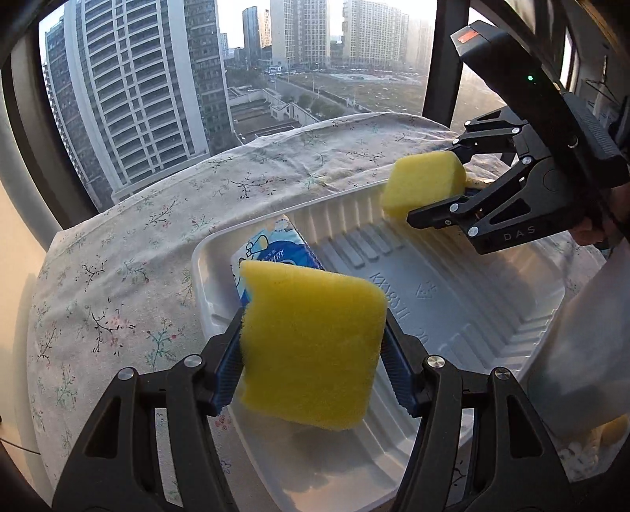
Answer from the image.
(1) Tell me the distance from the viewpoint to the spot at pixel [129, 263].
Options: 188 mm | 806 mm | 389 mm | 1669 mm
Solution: 188 mm
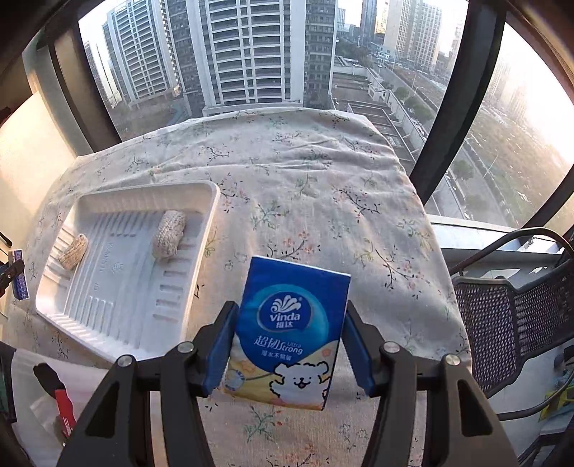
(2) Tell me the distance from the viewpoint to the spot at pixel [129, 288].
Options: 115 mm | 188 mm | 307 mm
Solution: 188 mm
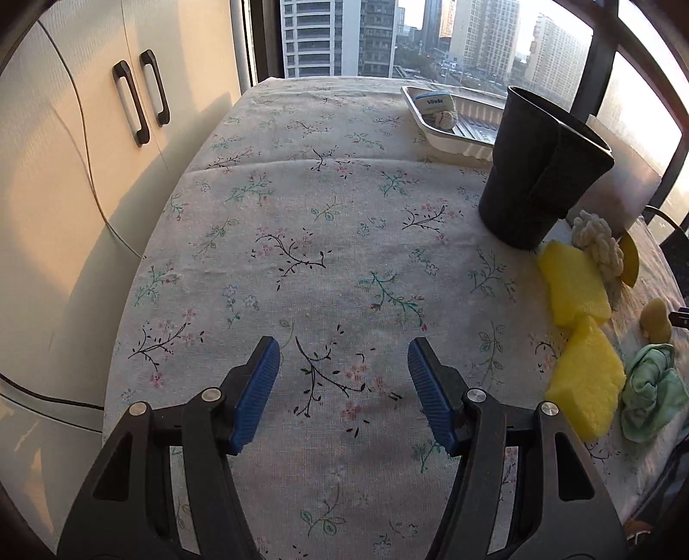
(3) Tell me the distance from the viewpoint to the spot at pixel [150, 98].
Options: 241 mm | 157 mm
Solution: 241 mm
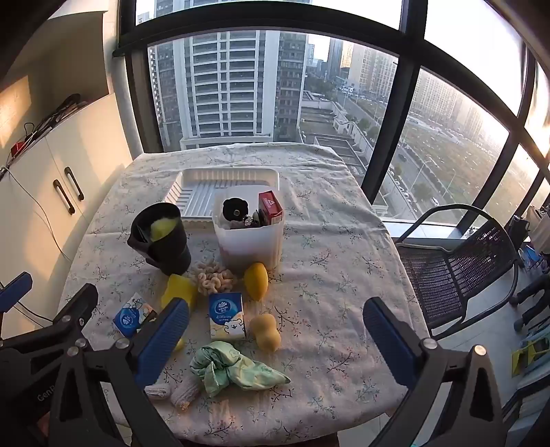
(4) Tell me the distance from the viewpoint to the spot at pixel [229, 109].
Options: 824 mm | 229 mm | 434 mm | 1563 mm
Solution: 824 mm
